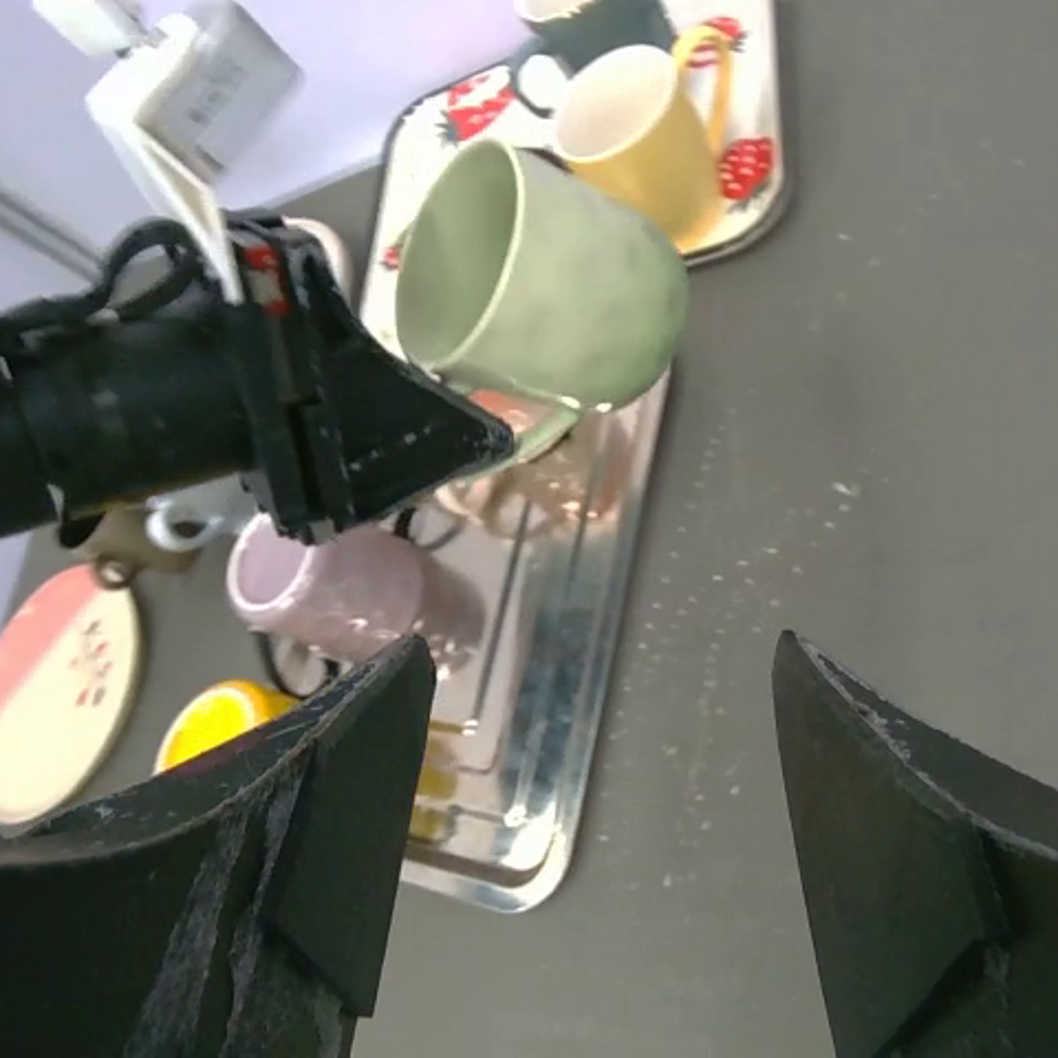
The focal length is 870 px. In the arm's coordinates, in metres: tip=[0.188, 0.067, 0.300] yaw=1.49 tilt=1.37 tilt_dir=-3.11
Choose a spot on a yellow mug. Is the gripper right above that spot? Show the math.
Yellow mug: at (631, 133)
Where the gripper would land: (917, 844)
Gap right in the picture ≈ -0.084 m
Gap up in the picture ≈ 0.381 m
Picture right, in the arm's axes = (cos(yaw), sin(yaw)) = (cos(1.49), sin(1.49)) = (0.081, 0.997)
Picture up, in the arm's axes = (-sin(yaw), cos(yaw)) = (-0.997, 0.081)
Move = gap right · picture right + gap up · picture up = -0.084 · (0.081, 0.997) + 0.381 · (-0.997, 0.081) = (-0.387, -0.053) m
Goal = tip + move = (0.188, 0.067) + (-0.387, -0.053) = (-0.199, 0.014) m
Length of the move = √((-0.387)² + (-0.053)²) = 0.391 m
Lined up (within 0.02 m)? 0.391 ≥ 0.02, so no
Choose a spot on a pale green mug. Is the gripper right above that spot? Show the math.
Pale green mug: at (543, 292)
Where the gripper would land: (917, 844)
Gap right in the picture ≈ -0.061 m
Gap up in the picture ≈ 0.161 m
Picture right, in the arm's axes = (cos(yaw), sin(yaw)) = (cos(1.49), sin(1.49)) = (0.081, 0.997)
Picture up, in the arm's axes = (-sin(yaw), cos(yaw)) = (-0.997, 0.081)
Move = gap right · picture right + gap up · picture up = -0.061 · (0.081, 0.997) + 0.161 · (-0.997, 0.081) = (-0.165, -0.048) m
Goal = tip + move = (0.188, 0.067) + (-0.165, -0.048) = (0.023, 0.019) m
Length of the move = √((-0.165)² + (-0.048)²) = 0.172 m
Lined up (within 0.02 m)? 0.172 ≥ 0.02, so no
